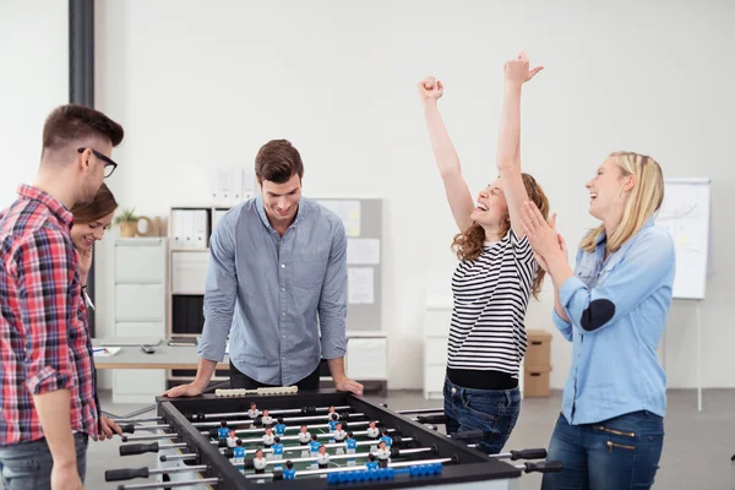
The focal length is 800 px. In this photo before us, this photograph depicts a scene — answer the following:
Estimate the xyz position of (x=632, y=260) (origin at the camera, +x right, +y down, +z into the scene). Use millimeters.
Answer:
(731, 42, 2195)

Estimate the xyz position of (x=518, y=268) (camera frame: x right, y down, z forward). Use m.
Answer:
(0.51, 0.08, 2.66)

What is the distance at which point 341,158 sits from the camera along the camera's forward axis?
23.6 ft

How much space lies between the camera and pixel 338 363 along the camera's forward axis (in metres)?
3.06

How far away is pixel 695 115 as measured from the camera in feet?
24.2

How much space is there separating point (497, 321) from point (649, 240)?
23.5 inches

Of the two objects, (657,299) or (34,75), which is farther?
(34,75)

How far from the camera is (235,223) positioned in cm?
305

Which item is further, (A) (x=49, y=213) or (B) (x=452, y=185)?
(B) (x=452, y=185)

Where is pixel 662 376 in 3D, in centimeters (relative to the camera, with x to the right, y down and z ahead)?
(83, 37, 223)

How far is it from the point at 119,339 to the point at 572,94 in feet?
14.7

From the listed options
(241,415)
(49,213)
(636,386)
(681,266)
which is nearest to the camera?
(49,213)

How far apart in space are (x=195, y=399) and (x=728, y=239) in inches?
242

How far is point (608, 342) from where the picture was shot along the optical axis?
2.22 meters

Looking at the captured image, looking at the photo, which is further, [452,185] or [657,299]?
[452,185]

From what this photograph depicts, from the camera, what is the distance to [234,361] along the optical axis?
317 centimetres

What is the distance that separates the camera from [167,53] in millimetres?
7066

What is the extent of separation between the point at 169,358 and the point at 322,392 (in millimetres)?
2337

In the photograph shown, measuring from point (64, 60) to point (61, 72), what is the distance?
0.36 feet

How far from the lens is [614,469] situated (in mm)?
2170

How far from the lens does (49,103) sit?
23.0 ft

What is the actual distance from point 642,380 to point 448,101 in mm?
5337

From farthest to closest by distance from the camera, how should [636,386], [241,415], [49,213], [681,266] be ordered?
[681,266], [241,415], [636,386], [49,213]
